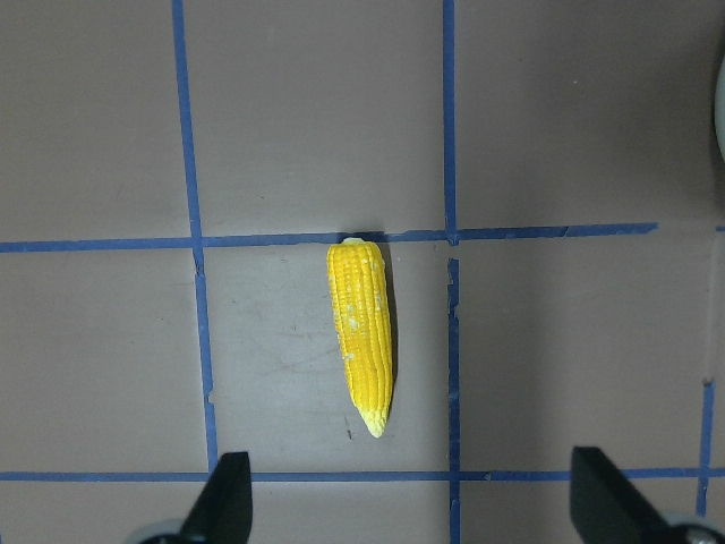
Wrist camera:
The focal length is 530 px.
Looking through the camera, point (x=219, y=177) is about 19.2 in away.
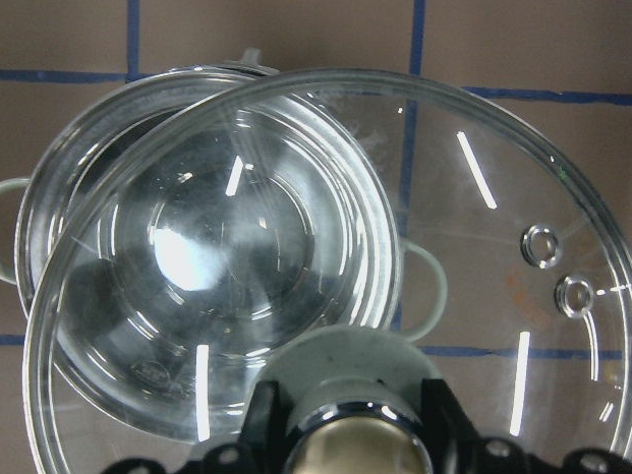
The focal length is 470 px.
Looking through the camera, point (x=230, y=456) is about 4.3 in away.
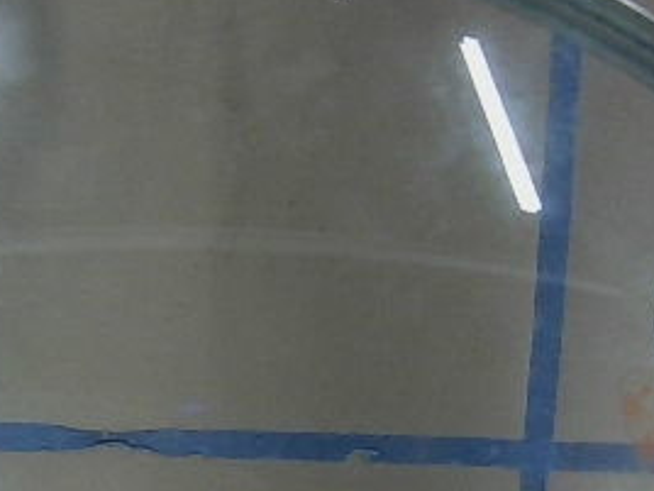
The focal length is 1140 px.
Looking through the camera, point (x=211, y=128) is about 13.8 in away.
